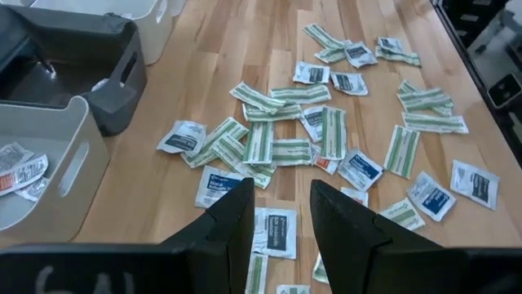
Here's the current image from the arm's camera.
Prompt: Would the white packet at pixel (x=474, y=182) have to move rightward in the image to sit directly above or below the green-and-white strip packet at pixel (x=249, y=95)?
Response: no

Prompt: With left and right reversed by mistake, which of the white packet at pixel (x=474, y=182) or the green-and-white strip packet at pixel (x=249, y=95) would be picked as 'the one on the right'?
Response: the green-and-white strip packet

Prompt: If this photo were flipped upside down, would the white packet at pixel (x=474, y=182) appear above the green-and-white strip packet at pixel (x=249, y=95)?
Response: yes

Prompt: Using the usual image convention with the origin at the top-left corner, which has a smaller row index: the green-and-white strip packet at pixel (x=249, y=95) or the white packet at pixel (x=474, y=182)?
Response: the green-and-white strip packet

